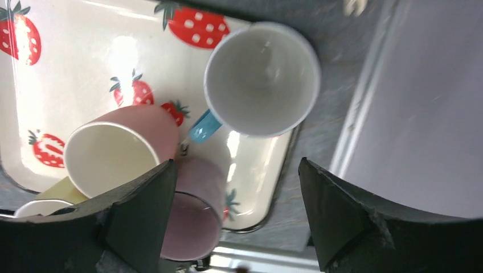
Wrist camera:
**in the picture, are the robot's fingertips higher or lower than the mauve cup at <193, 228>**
Higher

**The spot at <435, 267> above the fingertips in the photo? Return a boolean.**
False

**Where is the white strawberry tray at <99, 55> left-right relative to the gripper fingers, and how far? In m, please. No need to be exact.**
0.15 m to the left

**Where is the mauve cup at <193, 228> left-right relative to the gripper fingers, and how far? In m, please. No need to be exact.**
0.05 m to the left

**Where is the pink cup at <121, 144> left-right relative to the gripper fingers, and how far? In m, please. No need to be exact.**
0.13 m to the left

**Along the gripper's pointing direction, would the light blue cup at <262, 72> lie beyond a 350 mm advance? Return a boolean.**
False

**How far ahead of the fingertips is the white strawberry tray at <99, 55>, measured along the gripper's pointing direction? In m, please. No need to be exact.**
0.16 m

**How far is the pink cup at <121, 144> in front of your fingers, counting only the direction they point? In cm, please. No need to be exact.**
8 cm

